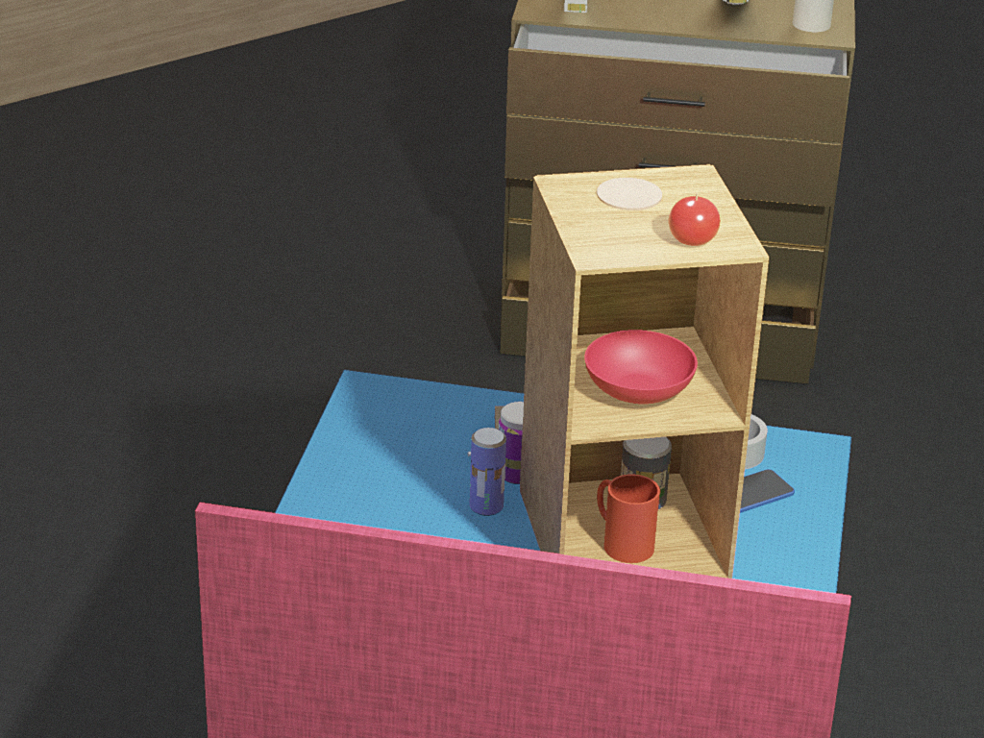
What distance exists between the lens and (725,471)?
3131 millimetres

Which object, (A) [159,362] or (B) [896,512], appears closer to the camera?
(B) [896,512]

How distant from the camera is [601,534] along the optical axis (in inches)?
127.87

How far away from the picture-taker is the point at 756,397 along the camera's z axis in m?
5.10

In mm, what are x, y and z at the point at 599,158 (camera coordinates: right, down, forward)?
(244, -481, 4852)

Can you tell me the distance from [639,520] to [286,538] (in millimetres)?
564

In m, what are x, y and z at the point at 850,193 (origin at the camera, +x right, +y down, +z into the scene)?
(1.013, -0.495, 6.010)

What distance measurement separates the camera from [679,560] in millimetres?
3199

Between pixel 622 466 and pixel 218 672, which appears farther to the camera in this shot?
pixel 622 466

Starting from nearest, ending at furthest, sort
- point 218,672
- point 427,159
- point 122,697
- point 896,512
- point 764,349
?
point 218,672, point 122,697, point 896,512, point 764,349, point 427,159

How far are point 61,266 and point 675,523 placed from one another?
106.30 inches

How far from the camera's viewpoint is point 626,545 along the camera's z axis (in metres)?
3.17

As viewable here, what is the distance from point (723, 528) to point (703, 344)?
0.28 meters

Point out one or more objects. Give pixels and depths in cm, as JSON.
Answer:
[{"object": "can", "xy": [487, 471], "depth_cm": 324.2}, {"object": "bowl", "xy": [640, 365], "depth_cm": 313.0}]

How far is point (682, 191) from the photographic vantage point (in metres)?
3.03

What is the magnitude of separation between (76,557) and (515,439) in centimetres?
152.5

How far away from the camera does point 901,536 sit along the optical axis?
4647 millimetres

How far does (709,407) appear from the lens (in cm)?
305.6
